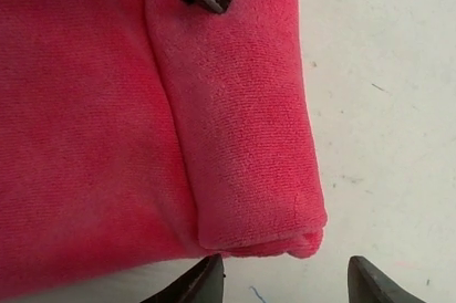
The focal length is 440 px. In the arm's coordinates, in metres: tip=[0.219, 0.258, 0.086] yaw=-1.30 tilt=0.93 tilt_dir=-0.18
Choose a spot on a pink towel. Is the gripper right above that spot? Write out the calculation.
Pink towel: at (116, 125)
Where the gripper would land: (258, 258)
Error right in the picture ≈ -0.046 m
Error up in the picture ≈ 0.050 m
Picture right, in the arm's axes = (cos(yaw), sin(yaw)) = (cos(-1.30), sin(-1.30)) = (0.267, -0.964)
Picture up, in the arm's axes = (-sin(yaw), cos(yaw)) = (0.964, 0.267)
Move = error right × picture right + error up × picture up = -0.046 × (0.267, -0.964) + 0.050 × (0.964, 0.267) = (0.036, 0.058) m
Target = tip + move = (0.219, 0.258) + (0.036, 0.058) = (0.255, 0.316) m
Length of the move = √(0.036² + 0.058²) = 0.068 m
Lined up (within 0.02 m)? 0.068 ≥ 0.02, so no
